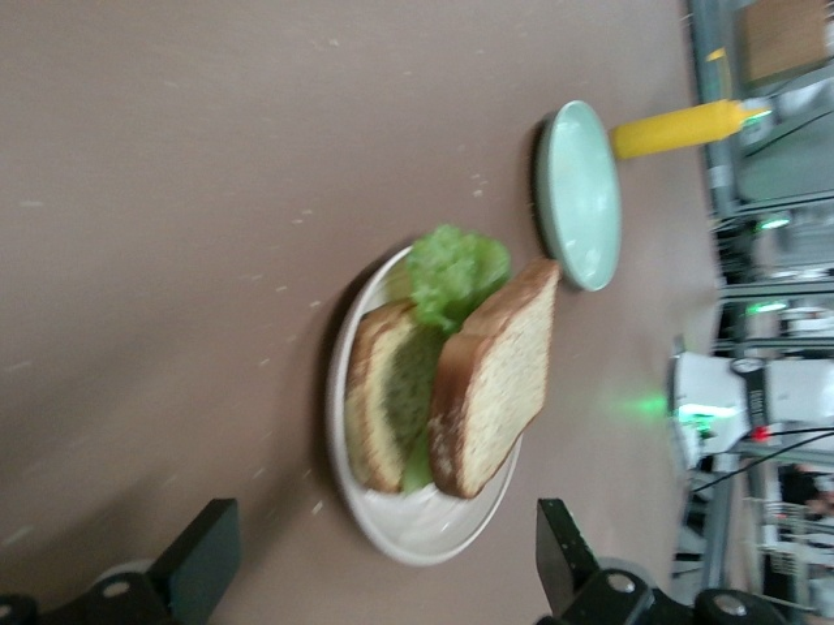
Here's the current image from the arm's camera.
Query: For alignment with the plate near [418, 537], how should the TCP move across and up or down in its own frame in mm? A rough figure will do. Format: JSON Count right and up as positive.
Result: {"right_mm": 9, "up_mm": -92}
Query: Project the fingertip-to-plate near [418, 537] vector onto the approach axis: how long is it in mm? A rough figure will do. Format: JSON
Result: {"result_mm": 151}
